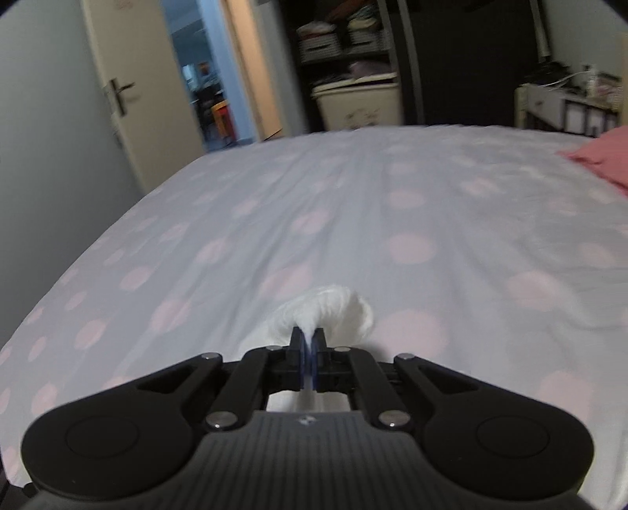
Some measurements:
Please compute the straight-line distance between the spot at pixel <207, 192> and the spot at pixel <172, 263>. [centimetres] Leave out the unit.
33.9
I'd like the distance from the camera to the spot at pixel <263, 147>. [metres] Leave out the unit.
1.027
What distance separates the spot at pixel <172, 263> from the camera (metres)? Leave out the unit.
0.511
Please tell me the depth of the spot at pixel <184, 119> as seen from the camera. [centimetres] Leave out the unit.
192.7
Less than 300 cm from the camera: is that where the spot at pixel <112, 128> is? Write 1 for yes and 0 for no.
1
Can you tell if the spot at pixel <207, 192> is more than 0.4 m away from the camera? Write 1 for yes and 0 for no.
1
